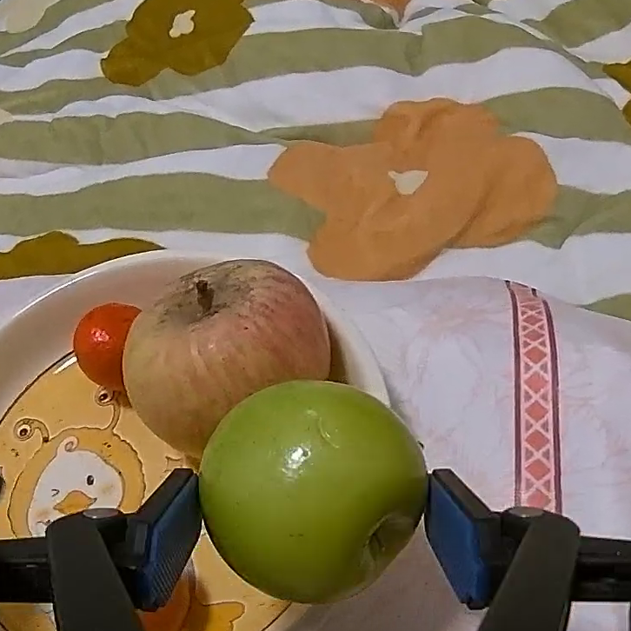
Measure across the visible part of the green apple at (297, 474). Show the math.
Actual span ≈ 4.4 cm
Edges: (232, 409), (387, 564)
Span in pixels = √((387 − 232)² + (564 − 409)²) = 219 px
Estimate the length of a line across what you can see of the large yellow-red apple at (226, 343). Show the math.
Actual span ≈ 7.1 cm
Edges: (131, 403), (310, 292)
Span in pixels = √((310 − 131)² + (403 − 292)²) = 211 px
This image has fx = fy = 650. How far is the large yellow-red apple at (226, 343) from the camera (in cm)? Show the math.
Depth = focal length × actual span / span in pixels = 650 × 7.1 / 211 = 21.9 cm
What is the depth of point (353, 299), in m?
0.295
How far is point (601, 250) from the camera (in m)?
0.502
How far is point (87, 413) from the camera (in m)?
0.269
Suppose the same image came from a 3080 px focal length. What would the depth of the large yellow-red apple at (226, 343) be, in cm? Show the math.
Depth = focal length × actual span / span in pixels = 3080 × 7.1 / 211 = 103.6 cm
